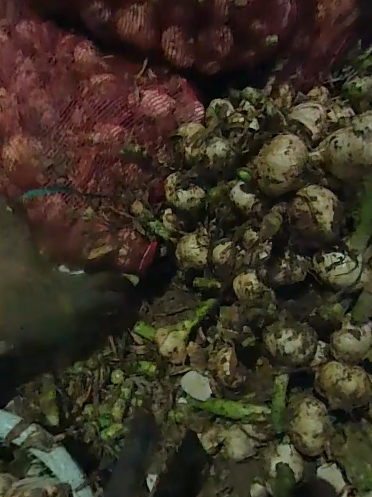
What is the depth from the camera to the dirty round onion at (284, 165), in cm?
32.7
